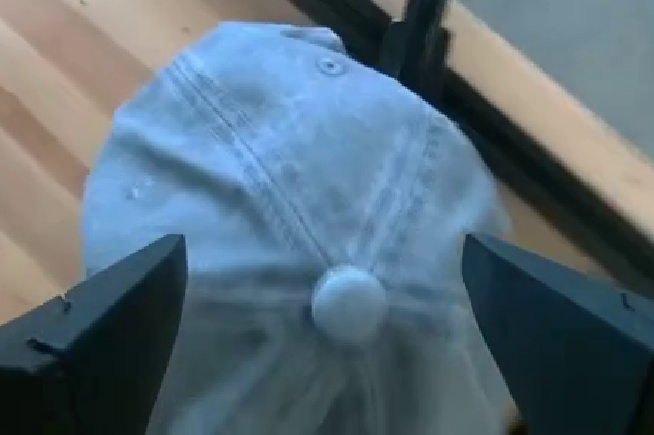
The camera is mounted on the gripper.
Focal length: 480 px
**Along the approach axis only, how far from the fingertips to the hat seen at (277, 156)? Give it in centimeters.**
I'd say 2.2 centimeters.

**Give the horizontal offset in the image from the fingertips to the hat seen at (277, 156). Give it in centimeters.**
I'd say 1.3 centimeters to the left.

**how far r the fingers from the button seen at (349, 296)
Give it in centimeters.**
1.1 centimeters.

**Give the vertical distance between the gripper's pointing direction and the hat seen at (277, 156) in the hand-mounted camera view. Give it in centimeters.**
Roughly 1.6 centimeters up.

